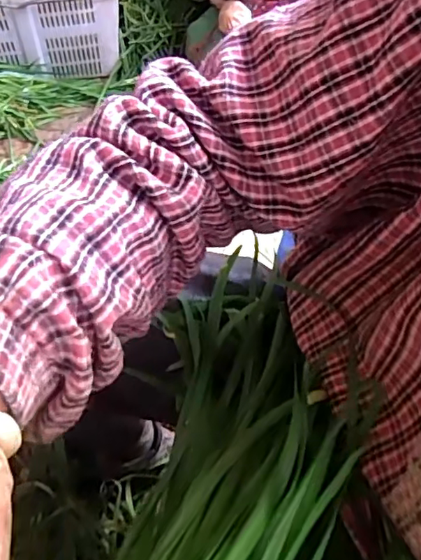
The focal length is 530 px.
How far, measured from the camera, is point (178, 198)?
26.3 centimetres

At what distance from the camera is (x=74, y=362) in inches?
8.94

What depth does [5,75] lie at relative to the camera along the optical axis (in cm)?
101.3

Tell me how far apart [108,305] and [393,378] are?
18.6 cm

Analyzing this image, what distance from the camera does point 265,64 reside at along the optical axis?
27.7 centimetres

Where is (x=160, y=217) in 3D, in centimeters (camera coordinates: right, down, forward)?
(-2.6, -3.4, 26.9)

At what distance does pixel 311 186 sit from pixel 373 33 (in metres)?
0.079

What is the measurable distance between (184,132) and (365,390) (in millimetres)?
199

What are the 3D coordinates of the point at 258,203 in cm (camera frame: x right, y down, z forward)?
(2.6, -4.4, 29.7)

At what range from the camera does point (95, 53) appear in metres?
1.091

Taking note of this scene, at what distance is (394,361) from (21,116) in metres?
0.943

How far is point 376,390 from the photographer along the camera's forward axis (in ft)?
1.173

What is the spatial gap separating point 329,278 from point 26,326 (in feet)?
0.705

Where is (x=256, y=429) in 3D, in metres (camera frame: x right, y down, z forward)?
(0.026, 0.085, 0.359)

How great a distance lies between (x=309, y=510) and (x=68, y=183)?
22.2cm

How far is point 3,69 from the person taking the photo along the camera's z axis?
3.323 feet

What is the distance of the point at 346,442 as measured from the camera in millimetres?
360

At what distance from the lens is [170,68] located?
1.008ft
